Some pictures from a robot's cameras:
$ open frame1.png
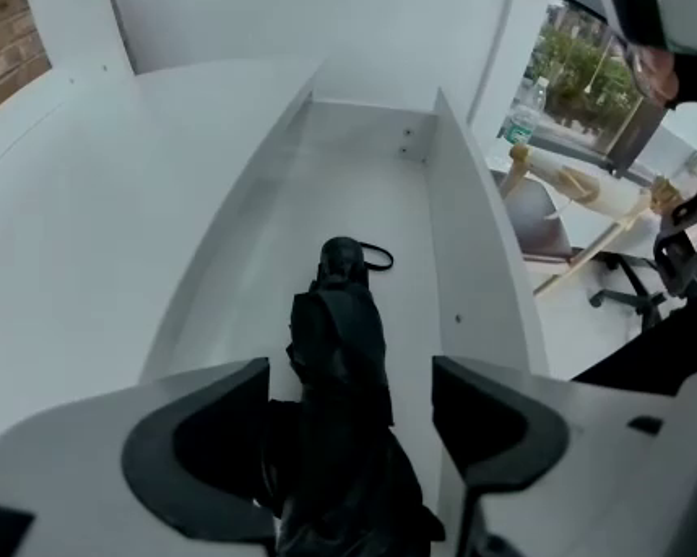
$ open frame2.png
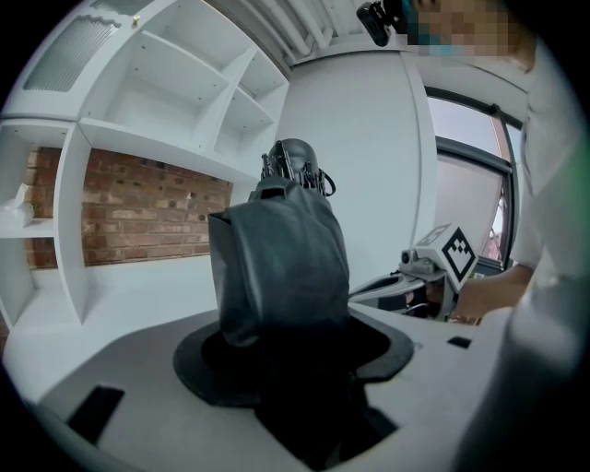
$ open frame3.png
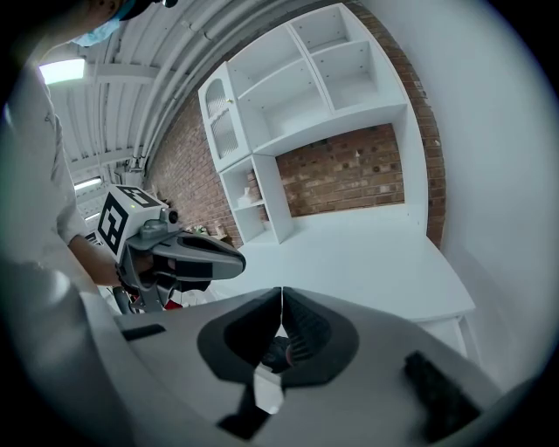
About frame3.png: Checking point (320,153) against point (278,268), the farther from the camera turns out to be point (320,153).
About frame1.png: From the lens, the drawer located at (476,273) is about 16.7 centimeters away.
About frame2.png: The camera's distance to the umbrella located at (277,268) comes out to 6.4 centimeters.
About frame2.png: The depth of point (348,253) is 78.9 centimeters.
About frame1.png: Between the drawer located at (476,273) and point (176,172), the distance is 22.8 centimeters.
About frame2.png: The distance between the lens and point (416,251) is 17.4 centimeters.
